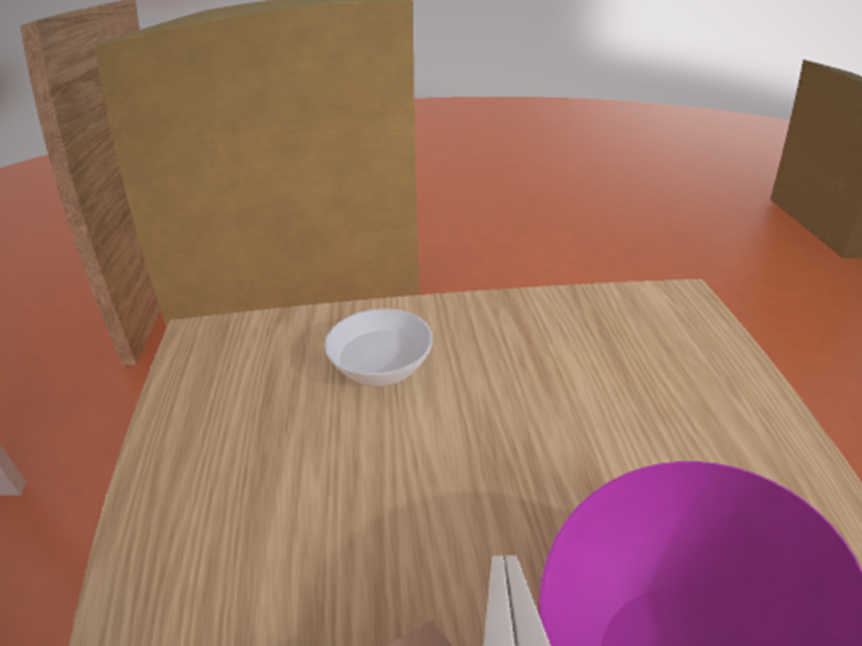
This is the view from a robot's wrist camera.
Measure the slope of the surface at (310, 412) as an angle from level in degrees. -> 0
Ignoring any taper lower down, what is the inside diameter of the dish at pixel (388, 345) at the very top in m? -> 0.081
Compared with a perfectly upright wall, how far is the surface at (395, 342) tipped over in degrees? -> 90
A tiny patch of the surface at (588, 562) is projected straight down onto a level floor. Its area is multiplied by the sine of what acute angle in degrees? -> 35
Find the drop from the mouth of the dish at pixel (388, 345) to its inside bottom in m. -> 0.016
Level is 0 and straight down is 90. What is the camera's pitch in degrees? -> 36
